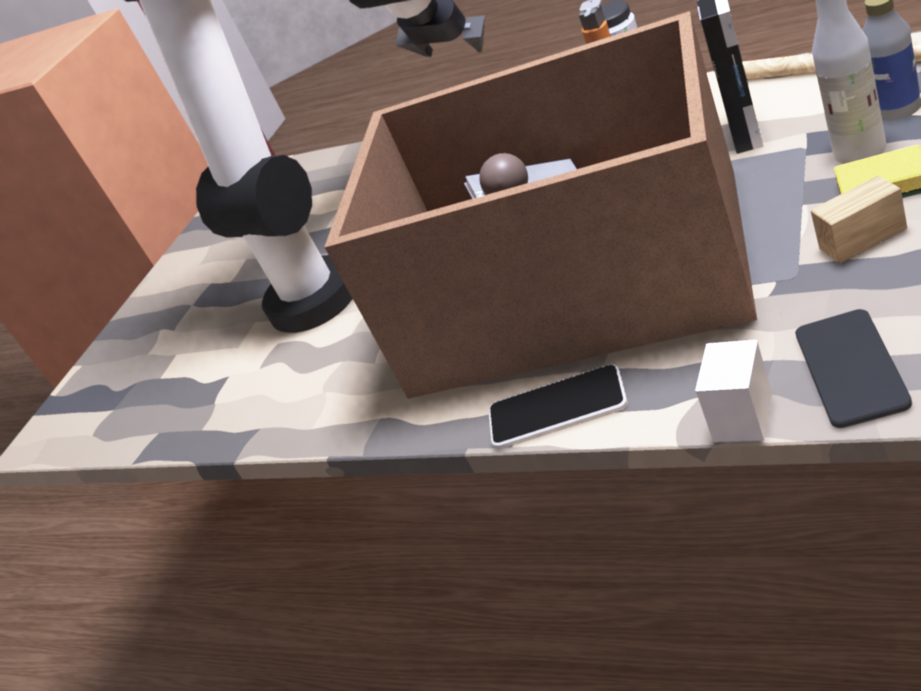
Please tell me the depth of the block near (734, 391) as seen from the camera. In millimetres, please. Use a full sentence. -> Seen from the camera, the block near (734, 391) lies at a depth of 982 mm.
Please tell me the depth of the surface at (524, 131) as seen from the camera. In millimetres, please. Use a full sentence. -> Seen from the camera, the surface at (524, 131) lies at a depth of 1354 mm.
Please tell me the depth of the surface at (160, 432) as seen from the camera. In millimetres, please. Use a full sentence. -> Seen from the camera, the surface at (160, 432) lies at a depth of 1414 mm.
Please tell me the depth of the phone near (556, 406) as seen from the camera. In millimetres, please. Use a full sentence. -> Seen from the camera, the phone near (556, 406) lies at a depth of 1145 mm.
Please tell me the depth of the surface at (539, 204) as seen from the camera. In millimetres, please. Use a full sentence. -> Seen from the camera, the surface at (539, 204) lies at a depth of 1083 mm.
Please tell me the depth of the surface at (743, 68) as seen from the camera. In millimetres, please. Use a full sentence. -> Seen from the camera, the surface at (743, 68) lies at a depth of 1330 mm.
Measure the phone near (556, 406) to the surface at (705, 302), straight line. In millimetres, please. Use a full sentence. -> The direct distance between the phone near (556, 406) and the surface at (705, 302) works out to 187 mm.
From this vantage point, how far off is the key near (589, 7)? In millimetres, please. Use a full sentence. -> The key near (589, 7) appears at a camera distance of 1448 mm.
